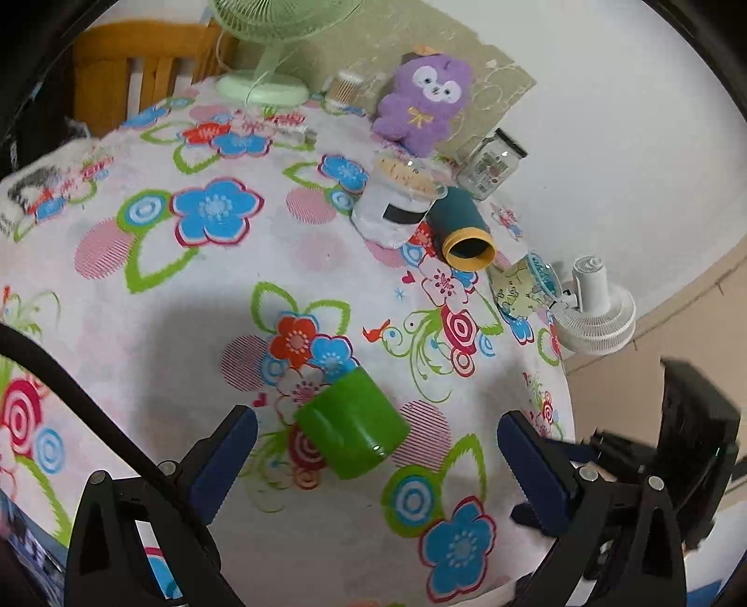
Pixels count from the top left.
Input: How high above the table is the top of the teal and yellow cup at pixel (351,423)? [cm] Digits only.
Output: 5.0
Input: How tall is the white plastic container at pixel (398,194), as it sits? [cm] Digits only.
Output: 7.5
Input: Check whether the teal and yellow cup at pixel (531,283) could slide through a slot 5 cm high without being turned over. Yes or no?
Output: No
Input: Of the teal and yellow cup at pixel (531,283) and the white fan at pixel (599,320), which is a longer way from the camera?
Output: white fan
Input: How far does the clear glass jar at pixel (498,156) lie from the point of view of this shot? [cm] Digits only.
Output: 41.0
